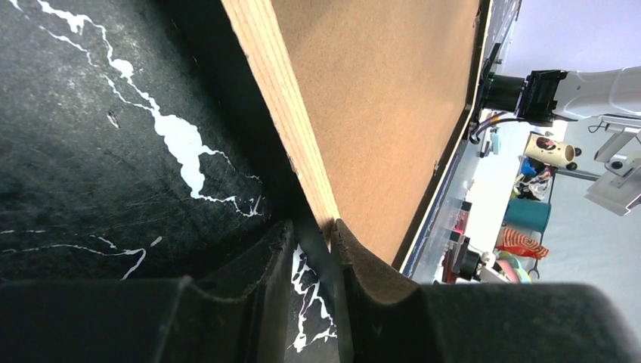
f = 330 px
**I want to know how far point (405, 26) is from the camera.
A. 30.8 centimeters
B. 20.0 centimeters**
B. 20.0 centimeters

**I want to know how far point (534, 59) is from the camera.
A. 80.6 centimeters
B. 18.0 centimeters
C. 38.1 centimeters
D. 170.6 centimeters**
A. 80.6 centimeters

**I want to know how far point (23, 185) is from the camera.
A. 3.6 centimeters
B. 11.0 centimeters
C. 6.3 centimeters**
C. 6.3 centimeters

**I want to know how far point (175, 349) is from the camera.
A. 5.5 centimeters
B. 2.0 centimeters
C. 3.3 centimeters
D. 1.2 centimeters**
C. 3.3 centimeters

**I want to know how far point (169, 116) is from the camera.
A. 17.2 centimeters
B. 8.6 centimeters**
B. 8.6 centimeters

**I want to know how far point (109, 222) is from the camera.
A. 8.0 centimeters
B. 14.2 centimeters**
A. 8.0 centimeters

